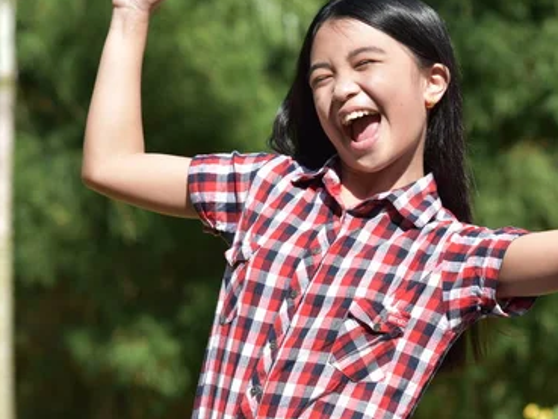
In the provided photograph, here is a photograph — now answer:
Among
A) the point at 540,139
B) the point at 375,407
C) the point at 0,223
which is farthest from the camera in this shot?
the point at 540,139

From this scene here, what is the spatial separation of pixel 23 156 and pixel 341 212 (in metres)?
13.5

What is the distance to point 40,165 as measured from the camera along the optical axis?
16.4 meters

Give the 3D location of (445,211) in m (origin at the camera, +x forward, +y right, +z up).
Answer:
(3.12, 0.19, 0.00)

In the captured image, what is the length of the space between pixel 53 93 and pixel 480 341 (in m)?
14.0

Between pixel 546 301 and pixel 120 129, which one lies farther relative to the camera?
pixel 546 301

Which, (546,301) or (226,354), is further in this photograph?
(546,301)

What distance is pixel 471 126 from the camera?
1657 centimetres

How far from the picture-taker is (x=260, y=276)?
2.95 m

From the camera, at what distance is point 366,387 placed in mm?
2827

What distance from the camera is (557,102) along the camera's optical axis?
52.8 feet

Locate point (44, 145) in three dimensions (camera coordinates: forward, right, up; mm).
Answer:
(16707, -1429, 388)

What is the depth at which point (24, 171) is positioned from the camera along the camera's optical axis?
16.3 meters

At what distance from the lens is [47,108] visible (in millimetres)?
17321

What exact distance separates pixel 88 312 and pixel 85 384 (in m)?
1.45

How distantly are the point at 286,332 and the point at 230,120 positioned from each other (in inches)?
507

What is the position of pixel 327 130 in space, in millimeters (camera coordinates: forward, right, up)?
(3071, 54, 88)

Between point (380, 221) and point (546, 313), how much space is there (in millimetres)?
13344

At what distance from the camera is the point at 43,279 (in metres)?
16.4

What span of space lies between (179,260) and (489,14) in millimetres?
2467

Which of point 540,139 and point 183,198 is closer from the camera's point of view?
point 183,198

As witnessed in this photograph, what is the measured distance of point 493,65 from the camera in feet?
53.2

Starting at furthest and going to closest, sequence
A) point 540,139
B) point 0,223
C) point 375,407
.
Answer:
point 540,139
point 0,223
point 375,407
